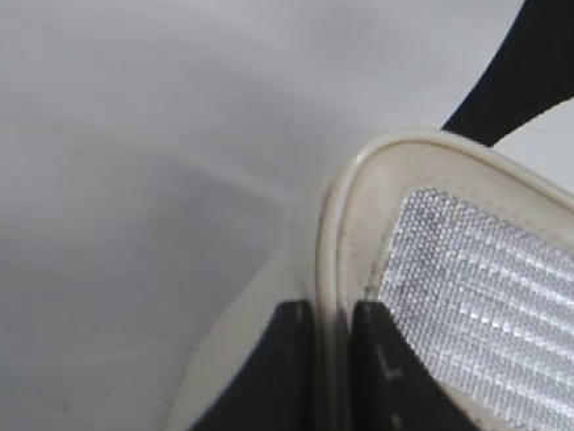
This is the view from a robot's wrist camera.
The distance from the camera to the point at x=281, y=171 comes out to 29.0 centimeters.
The z-distance from the camera to the point at x=246, y=41 is 31.4 centimeters.
In this photo, of the point at x=74, y=146 and the point at x=420, y=392, the more distant one is the point at x=74, y=146.
The range from the camera to the point at x=74, y=196 is 25.9 centimeters.
The point at x=93, y=318 appears at a camera distance of 24.3 centimeters.
